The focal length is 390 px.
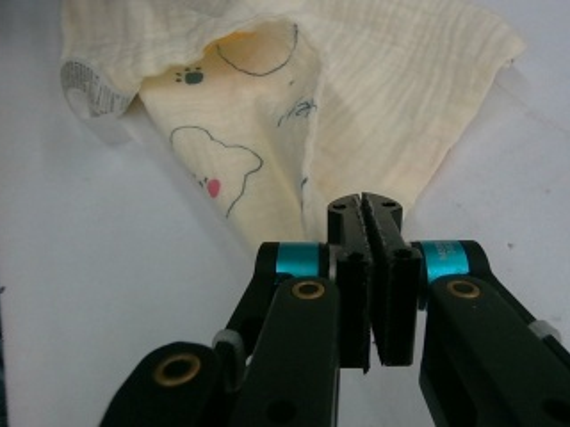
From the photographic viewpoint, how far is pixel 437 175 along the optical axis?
0.175m

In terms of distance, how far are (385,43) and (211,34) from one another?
99 millimetres

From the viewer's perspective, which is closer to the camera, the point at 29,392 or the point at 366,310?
the point at 366,310

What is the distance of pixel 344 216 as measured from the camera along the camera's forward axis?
9.8 centimetres

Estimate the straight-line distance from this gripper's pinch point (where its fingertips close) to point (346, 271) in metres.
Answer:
0.034

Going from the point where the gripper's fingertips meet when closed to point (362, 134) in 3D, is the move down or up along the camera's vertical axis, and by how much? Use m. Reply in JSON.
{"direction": "up", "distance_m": 0.046}

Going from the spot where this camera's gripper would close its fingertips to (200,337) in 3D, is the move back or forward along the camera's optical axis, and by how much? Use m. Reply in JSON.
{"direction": "forward", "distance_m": 0.040}

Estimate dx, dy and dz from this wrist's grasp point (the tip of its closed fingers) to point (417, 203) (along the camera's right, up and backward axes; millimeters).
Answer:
(40, 11, -57)

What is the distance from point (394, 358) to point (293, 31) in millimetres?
176

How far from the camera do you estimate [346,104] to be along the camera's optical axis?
0.203 m

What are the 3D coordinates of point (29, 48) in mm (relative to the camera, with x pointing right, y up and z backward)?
(-171, 111, -276)

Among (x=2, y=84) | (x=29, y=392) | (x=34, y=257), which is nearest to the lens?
(x=29, y=392)

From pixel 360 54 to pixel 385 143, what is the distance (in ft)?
0.225

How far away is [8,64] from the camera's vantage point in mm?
268

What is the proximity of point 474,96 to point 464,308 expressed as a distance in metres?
0.161

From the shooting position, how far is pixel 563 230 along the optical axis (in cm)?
15.2

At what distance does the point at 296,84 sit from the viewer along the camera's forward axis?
19.5 cm

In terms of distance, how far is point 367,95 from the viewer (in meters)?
0.205

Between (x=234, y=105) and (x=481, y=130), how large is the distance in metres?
0.126

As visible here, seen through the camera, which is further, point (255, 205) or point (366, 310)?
point (255, 205)

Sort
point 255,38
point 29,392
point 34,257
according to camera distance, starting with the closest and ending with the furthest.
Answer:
point 29,392
point 34,257
point 255,38

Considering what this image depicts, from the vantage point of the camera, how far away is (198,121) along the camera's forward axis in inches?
7.81

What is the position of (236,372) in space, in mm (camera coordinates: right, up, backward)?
(-8, -26, -65)

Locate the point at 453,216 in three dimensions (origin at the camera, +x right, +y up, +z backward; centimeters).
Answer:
(7.3, -0.1, -16.3)

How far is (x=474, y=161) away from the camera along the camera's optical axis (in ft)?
0.579

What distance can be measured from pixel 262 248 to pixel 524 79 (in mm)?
195

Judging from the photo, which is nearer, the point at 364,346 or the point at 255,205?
the point at 364,346
